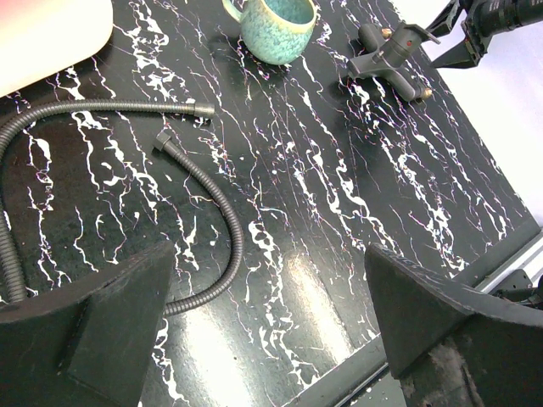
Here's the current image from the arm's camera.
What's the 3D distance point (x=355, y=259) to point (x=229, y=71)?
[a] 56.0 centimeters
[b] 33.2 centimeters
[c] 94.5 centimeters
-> [b] 33.2 centimeters
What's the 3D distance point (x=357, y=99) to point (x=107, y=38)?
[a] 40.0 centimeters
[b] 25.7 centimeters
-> [a] 40.0 centimeters
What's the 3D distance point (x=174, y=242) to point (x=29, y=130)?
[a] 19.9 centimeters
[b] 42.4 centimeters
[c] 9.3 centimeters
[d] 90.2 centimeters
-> [a] 19.9 centimeters
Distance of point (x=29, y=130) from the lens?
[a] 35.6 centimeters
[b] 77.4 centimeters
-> [a] 35.6 centimeters
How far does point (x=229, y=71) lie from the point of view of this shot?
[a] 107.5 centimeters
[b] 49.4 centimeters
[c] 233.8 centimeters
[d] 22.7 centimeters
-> [b] 49.4 centimeters
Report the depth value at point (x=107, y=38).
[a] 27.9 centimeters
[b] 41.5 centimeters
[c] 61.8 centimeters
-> [b] 41.5 centimeters
